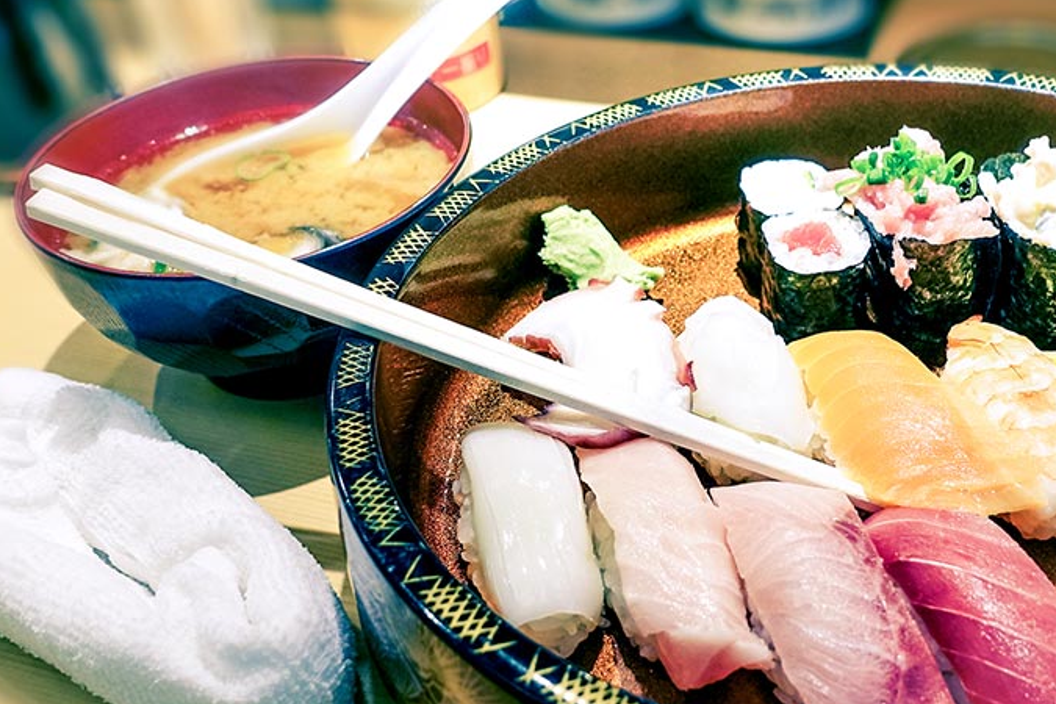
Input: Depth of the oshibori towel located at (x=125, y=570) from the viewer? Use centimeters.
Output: Roughly 32cm
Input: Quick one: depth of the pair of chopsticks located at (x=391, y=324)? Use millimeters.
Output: Roughly 310mm
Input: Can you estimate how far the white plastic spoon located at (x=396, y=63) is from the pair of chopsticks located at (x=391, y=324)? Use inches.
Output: Roughly 4in
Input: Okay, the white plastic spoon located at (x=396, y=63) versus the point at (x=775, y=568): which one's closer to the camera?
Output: The point at (x=775, y=568)
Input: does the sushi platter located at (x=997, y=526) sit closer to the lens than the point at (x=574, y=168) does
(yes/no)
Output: Yes
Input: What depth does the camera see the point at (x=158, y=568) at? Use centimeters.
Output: Roughly 31cm
